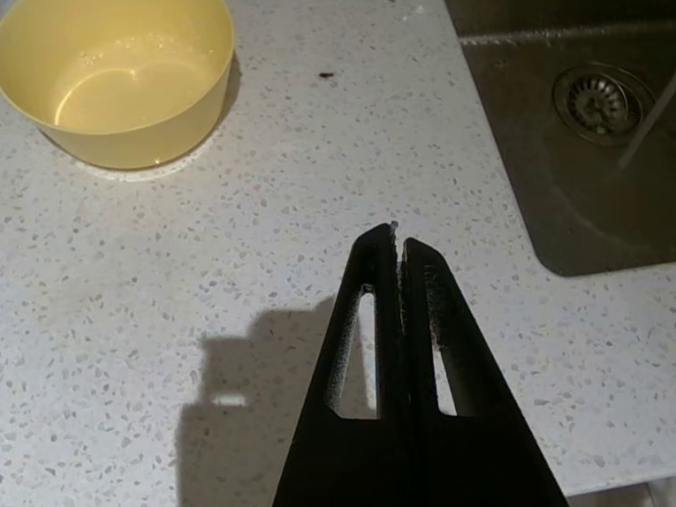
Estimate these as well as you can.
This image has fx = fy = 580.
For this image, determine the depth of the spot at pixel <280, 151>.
Approximately 0.324 m.

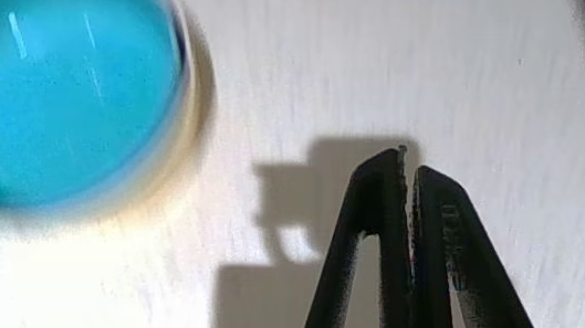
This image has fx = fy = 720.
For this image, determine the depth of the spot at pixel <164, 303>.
Approximately 0.304 m.

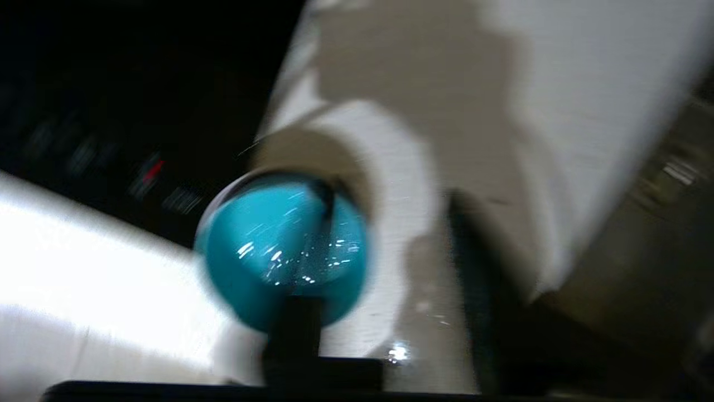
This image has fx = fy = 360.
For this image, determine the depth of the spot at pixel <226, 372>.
Approximately 0.333 m.

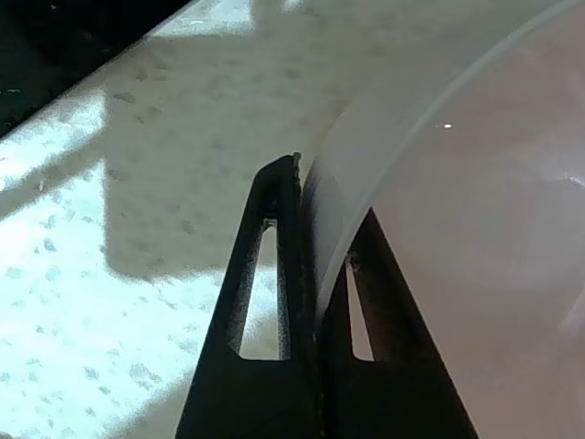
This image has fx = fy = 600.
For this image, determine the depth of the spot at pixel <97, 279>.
Approximately 0.140 m.

